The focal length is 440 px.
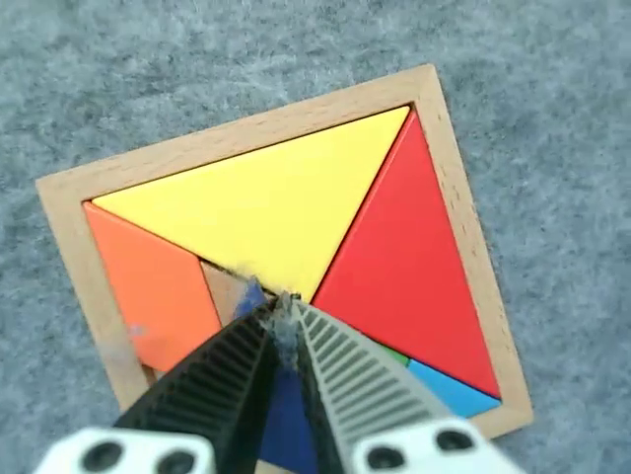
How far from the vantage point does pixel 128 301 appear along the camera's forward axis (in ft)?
0.42

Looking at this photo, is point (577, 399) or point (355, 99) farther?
point (577, 399)

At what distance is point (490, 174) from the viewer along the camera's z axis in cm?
14.6

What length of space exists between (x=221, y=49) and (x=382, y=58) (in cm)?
5.0

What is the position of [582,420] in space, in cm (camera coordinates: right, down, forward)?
(9.3, 6.3, 15.5)

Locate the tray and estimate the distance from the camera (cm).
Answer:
(246, 124), 12.9 cm

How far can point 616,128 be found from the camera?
0.15m

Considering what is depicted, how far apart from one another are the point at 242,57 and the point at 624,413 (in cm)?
17.7

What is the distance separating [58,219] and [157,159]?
0.03 meters

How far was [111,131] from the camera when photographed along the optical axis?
13.2 cm

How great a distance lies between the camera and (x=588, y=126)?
14.8cm

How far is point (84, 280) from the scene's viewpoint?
12.5 cm

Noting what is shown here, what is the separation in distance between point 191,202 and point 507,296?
106 millimetres

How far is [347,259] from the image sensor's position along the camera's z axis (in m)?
0.13

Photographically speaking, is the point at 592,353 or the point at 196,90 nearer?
the point at 196,90

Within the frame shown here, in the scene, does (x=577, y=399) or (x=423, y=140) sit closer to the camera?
(x=423, y=140)

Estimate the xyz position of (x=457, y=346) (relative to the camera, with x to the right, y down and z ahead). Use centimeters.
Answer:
(4.4, 3.3, 13.9)

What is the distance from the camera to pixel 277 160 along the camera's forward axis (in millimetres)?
129
